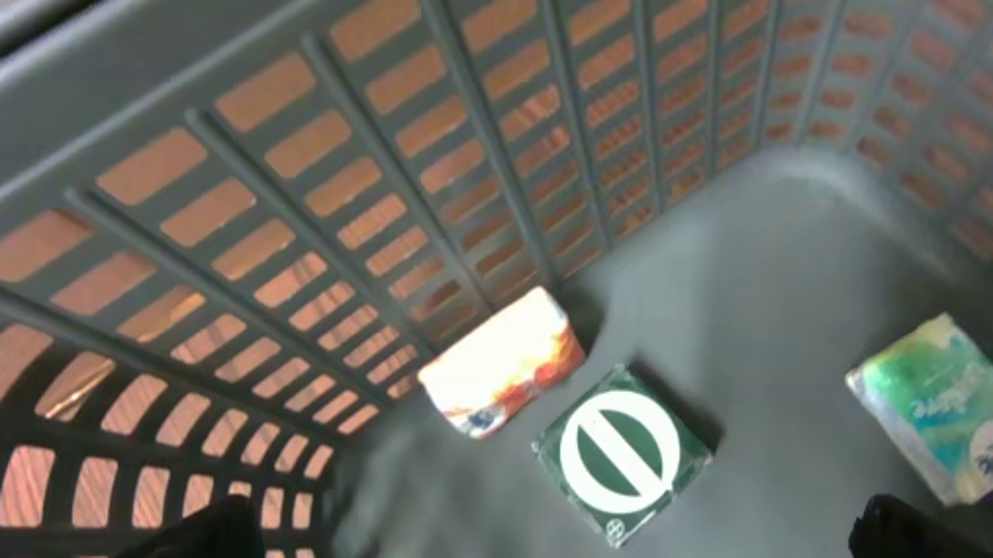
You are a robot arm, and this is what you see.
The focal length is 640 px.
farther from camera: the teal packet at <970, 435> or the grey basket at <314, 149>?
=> the teal packet
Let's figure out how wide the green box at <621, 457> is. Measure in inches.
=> 2.4 in
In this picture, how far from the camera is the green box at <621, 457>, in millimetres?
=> 299 mm
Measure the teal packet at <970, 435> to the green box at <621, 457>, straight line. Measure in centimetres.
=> 15.2 cm
